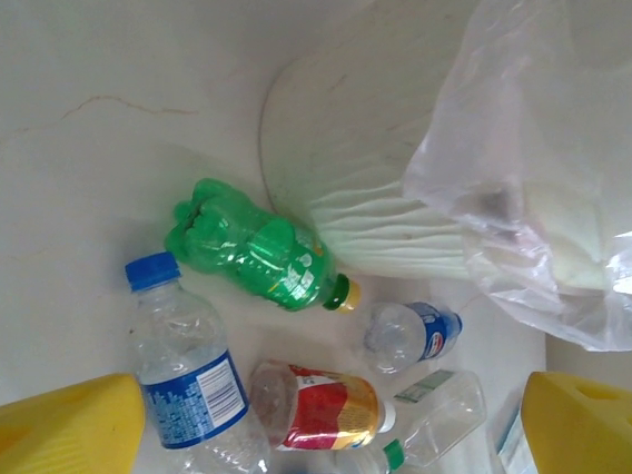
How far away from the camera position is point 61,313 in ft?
0.85

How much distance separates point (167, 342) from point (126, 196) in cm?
10.1

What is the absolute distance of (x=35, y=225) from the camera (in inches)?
10.04

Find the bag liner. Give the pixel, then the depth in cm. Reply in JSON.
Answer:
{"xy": [546, 188], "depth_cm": 17.3}

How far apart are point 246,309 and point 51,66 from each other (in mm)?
208

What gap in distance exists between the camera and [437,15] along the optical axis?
22.0 centimetres

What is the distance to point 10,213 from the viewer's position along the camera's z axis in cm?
24.8

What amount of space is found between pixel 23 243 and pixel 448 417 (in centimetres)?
37.1

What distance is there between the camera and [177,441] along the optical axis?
0.834ft

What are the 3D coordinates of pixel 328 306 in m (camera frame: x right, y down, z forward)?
(0.011, 0.057, 0.359)

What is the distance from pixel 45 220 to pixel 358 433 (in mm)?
261

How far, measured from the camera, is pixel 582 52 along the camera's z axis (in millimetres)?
154

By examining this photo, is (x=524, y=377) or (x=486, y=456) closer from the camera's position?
(x=486, y=456)

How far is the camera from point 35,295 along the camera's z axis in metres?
0.25

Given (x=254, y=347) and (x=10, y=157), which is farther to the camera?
(x=254, y=347)

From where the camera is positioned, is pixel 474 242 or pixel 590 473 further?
pixel 474 242

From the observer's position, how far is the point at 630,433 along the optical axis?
6.5cm

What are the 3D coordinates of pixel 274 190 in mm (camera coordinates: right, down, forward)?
(-34, -38, 357)
